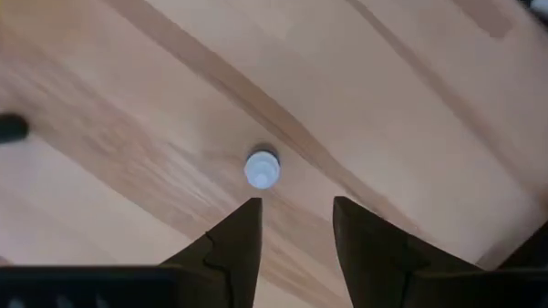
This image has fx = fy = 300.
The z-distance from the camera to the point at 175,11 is 165 millimetres.
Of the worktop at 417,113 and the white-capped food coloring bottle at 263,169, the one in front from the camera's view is the white-capped food coloring bottle.
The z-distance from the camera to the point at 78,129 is 177 millimetres.
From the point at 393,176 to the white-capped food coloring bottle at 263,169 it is 89 millimetres.
